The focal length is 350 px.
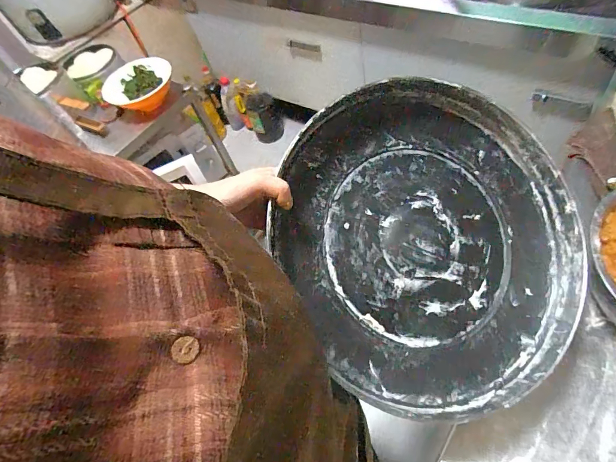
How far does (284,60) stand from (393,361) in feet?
5.399

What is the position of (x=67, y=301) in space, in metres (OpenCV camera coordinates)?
(-0.098, 0.029, 0.155)

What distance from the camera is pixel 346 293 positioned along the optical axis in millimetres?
425

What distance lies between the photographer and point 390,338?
42.0 cm

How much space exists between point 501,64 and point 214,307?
132.0cm

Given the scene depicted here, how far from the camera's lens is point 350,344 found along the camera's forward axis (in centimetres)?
40.4

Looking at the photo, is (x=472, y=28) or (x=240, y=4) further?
(x=240, y=4)

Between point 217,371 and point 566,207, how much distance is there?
0.491 metres

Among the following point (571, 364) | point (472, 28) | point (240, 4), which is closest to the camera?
point (571, 364)

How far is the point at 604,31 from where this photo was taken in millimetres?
896

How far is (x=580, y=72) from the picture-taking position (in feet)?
3.286

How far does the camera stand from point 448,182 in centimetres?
48.1

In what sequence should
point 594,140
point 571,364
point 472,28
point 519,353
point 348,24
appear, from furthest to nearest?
point 348,24 → point 472,28 → point 594,140 → point 571,364 → point 519,353

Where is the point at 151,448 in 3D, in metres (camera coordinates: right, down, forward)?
(-0.060, 0.084, 0.142)

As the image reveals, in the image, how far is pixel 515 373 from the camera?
0.414 metres

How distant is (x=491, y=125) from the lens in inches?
18.75

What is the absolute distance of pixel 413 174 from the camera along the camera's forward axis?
1.560ft

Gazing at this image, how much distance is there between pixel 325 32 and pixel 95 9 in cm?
110.7

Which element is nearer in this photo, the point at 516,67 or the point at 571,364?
the point at 571,364

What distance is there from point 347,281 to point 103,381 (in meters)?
0.314

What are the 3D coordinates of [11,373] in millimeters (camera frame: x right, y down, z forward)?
(-96, 46, 123)

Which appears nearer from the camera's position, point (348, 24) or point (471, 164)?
point (471, 164)

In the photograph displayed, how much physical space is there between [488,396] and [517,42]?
1.098 meters
